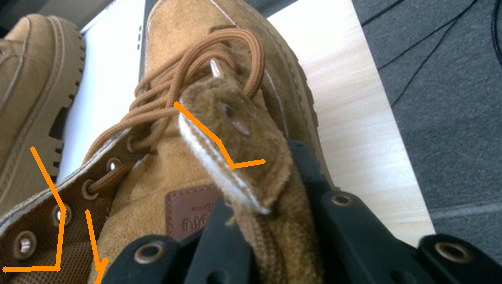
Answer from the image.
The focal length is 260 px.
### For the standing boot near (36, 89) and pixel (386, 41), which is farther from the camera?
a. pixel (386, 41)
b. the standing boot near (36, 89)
a. pixel (386, 41)

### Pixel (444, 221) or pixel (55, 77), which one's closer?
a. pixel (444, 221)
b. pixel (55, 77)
b. pixel (55, 77)

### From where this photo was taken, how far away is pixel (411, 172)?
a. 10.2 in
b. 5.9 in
a. 10.2 in

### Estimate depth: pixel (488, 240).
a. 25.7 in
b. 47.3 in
a. 25.7 in

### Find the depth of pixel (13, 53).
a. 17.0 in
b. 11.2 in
b. 11.2 in

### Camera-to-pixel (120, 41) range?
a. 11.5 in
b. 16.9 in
a. 11.5 in

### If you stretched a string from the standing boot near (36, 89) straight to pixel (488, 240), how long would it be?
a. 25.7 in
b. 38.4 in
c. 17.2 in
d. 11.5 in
b. 38.4 in

